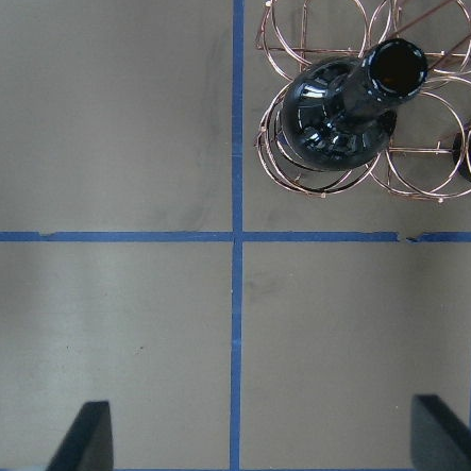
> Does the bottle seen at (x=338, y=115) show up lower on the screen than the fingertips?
No.
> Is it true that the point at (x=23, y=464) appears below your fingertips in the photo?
Yes.
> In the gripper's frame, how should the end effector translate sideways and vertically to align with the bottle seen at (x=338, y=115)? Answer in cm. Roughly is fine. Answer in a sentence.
Move 5 centimetres to the right and 11 centimetres up.
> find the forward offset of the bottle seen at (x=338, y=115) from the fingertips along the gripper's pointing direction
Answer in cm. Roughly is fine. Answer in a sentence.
The bottle seen at (x=338, y=115) is 12 centimetres ahead.
